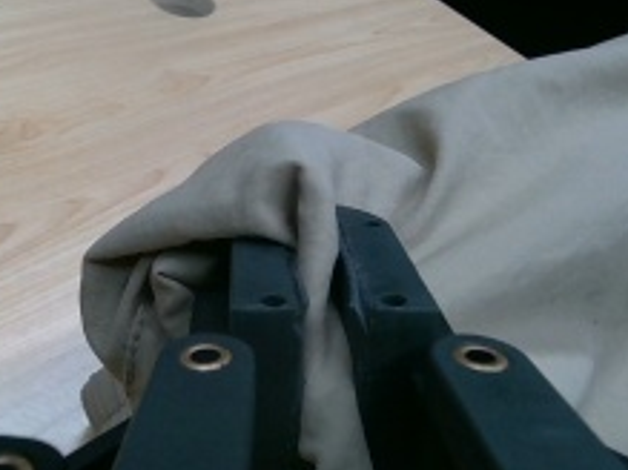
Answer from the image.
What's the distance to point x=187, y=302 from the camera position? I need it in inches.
4.1 inches
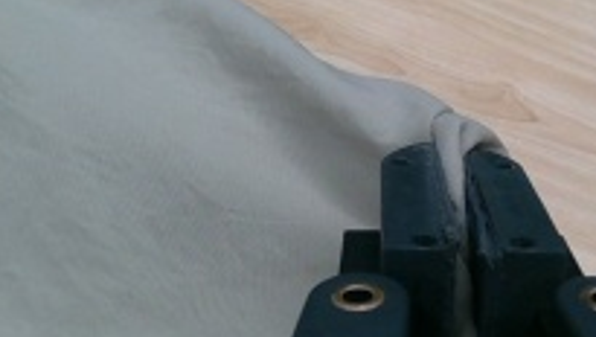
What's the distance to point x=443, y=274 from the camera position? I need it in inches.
3.0 inches
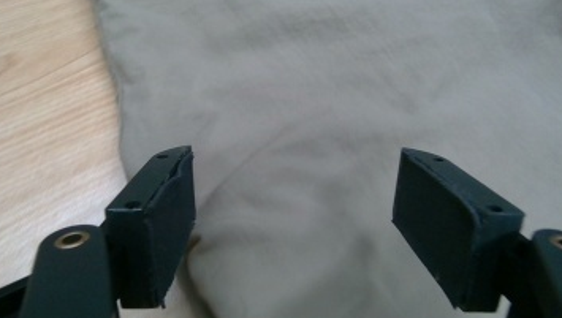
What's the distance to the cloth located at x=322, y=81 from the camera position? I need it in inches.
6.1 inches
